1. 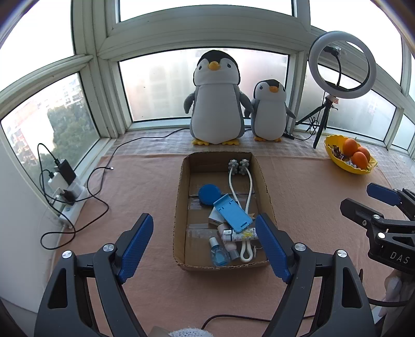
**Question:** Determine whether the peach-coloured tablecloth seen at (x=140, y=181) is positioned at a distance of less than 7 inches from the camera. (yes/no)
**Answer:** no

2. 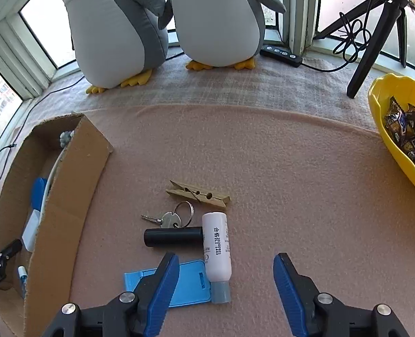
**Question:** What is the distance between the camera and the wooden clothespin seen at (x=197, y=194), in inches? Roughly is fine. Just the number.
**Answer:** 7

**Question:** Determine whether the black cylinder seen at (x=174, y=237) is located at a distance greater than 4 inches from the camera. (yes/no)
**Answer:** yes

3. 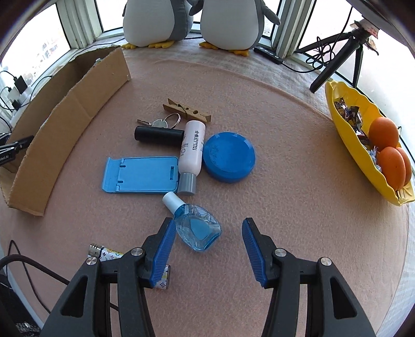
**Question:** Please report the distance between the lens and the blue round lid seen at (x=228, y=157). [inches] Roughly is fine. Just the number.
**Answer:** 6

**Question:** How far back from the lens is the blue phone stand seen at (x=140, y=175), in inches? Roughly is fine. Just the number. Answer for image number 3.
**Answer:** 6

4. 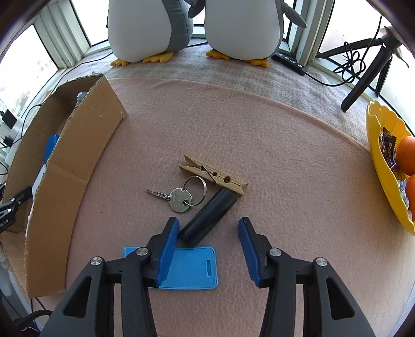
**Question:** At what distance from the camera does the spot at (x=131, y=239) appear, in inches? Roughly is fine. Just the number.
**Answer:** 5

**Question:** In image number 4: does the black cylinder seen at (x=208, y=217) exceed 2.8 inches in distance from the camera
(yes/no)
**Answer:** yes

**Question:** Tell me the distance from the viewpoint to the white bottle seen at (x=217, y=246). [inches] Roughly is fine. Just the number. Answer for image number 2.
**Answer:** 6

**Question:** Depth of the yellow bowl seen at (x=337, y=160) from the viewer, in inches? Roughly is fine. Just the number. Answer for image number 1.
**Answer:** 15

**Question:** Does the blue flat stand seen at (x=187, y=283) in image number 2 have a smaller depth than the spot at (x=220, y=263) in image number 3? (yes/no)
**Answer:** no

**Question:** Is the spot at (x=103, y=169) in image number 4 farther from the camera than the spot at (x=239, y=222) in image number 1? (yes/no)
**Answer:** no

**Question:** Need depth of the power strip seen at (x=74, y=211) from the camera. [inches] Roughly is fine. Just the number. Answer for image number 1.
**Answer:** 12

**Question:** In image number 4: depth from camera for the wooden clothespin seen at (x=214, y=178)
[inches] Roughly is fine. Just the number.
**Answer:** 5

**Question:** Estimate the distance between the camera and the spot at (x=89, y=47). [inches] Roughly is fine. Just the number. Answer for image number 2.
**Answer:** 10

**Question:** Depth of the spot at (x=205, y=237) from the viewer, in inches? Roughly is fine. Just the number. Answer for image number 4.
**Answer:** 5

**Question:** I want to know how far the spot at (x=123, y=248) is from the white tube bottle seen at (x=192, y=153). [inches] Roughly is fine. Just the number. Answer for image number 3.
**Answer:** 4

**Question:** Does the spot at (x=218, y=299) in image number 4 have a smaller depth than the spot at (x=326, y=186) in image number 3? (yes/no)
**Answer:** yes

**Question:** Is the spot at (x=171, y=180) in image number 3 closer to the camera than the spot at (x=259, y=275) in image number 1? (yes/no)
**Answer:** yes

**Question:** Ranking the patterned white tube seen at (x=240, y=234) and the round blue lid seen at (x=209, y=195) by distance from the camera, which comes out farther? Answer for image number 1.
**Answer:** round blue lid

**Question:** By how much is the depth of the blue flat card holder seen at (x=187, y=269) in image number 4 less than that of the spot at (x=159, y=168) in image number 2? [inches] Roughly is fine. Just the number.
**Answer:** 4

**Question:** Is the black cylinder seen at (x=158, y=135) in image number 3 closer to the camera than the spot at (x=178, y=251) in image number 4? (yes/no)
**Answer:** no

